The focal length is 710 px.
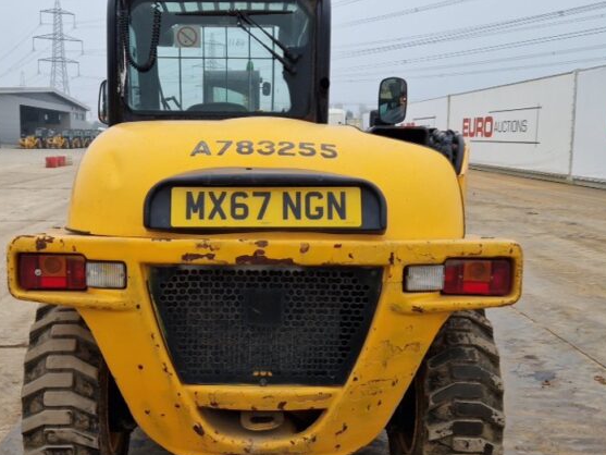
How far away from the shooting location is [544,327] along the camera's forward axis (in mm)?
6368

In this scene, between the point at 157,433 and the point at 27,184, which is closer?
the point at 157,433

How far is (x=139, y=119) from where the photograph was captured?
12.7 feet

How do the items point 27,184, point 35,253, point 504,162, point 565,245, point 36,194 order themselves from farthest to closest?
point 504,162
point 27,184
point 36,194
point 565,245
point 35,253

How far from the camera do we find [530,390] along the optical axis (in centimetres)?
481

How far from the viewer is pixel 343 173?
8.71 ft

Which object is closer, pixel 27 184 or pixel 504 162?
pixel 27 184

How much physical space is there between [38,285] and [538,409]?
10.6 ft

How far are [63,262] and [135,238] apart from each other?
29 cm

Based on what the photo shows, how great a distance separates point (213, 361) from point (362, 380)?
1.85ft

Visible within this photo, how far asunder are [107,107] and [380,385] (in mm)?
2262

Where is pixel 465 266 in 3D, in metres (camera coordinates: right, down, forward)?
(0.59, 0.14, 2.61)

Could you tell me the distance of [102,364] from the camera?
2.81 m

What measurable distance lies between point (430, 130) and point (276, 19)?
117 centimetres

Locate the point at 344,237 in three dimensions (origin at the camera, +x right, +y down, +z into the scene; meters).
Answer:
(0.15, 0.04, 2.56)

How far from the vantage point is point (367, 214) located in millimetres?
2570

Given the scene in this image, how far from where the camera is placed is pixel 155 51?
3848mm

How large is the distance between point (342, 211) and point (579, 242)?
9486 millimetres

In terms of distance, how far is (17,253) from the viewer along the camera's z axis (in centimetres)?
247

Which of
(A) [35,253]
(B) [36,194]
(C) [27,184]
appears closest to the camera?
(A) [35,253]

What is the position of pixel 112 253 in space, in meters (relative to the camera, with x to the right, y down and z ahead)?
(-0.67, 0.09, 2.44)

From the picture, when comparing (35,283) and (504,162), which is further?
(504,162)

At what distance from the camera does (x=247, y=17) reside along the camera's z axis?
12.9ft
